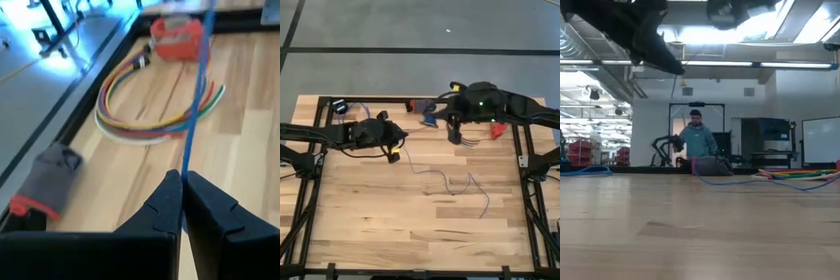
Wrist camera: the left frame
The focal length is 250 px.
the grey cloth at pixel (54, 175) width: 0.064 m
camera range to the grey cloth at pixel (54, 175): 0.353 m
